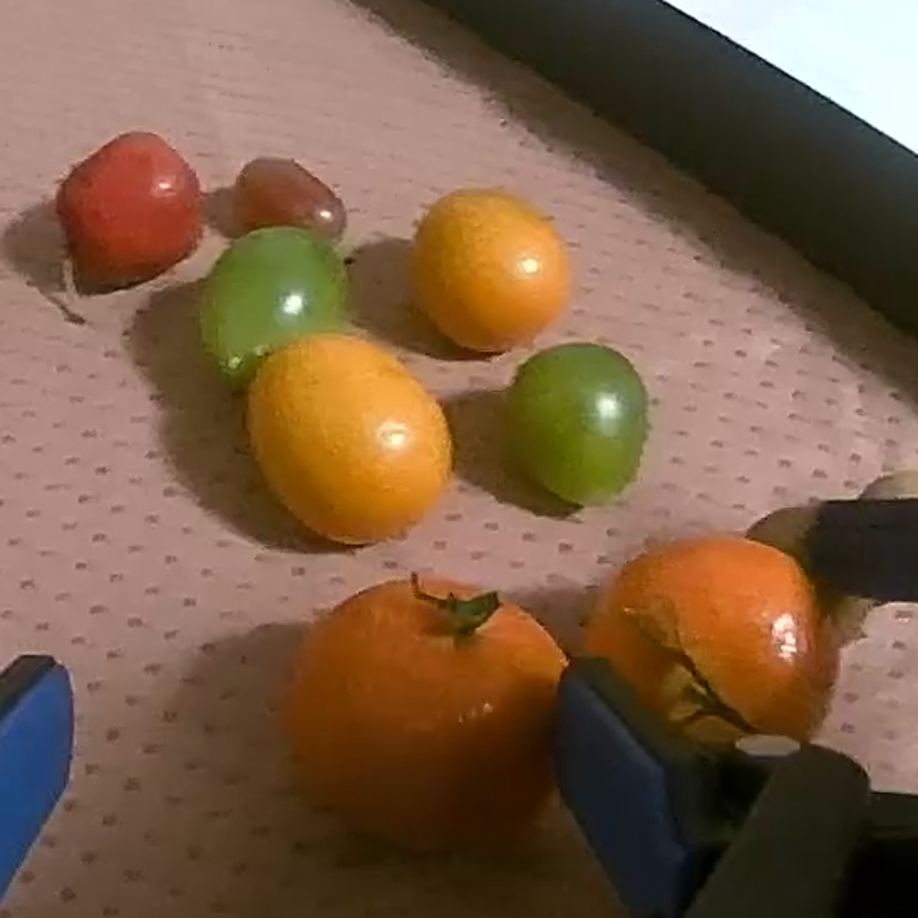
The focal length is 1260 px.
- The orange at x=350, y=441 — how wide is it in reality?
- 37 millimeters.
